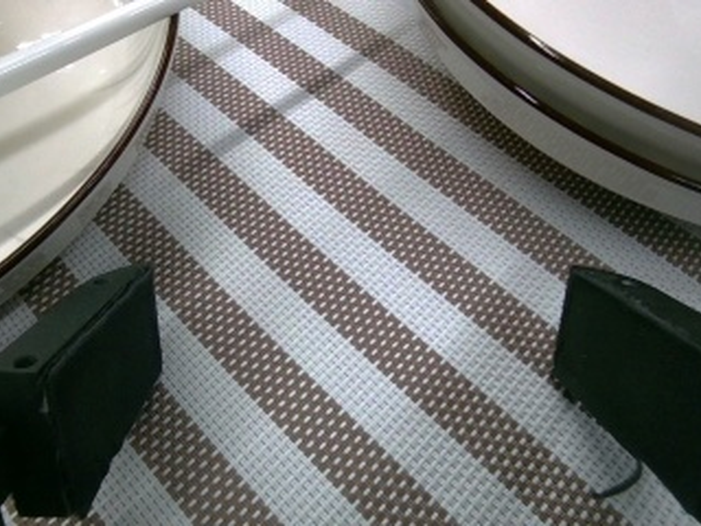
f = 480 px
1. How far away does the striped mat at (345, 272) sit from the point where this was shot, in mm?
109
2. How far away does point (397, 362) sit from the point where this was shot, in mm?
100
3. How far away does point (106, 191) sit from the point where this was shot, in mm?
85
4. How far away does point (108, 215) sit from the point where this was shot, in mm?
111
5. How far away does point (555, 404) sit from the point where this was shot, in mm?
99
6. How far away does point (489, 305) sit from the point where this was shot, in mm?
108
